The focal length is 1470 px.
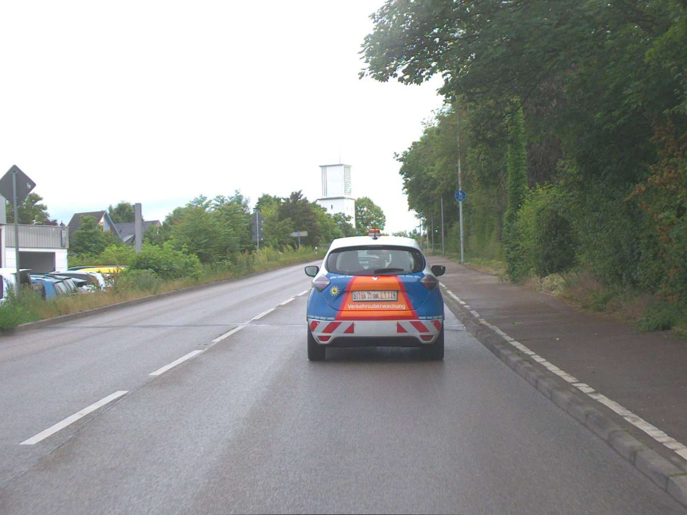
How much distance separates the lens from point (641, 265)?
2427cm

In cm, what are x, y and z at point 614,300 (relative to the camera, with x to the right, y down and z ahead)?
(469, 73, 2549)

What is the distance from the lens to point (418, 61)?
81.1ft

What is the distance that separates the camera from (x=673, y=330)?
2007cm

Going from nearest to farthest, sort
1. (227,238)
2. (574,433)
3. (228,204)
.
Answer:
(574,433) → (227,238) → (228,204)

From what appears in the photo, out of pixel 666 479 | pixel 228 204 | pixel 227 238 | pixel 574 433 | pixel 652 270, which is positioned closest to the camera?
pixel 666 479

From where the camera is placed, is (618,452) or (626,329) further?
(626,329)

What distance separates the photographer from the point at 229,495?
28.9 ft

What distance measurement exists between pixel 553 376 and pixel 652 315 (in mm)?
7940

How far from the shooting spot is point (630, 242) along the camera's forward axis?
84.8ft

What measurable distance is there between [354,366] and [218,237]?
4182 centimetres

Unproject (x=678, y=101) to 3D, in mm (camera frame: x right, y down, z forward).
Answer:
(4822, -2240, 21224)

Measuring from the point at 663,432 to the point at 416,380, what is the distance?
552 centimetres

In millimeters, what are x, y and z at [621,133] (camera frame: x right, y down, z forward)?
(4650, -2064, 24617)

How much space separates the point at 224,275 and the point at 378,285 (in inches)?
1442

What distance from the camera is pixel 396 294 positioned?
1729 cm

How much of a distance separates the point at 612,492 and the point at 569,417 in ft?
11.8

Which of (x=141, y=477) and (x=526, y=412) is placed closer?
(x=141, y=477)

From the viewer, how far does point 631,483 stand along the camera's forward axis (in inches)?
362

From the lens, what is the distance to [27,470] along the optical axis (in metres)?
9.82

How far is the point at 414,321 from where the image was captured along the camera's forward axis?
56.4ft

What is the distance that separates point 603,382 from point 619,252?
12.1 meters

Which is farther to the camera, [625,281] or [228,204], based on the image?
[228,204]
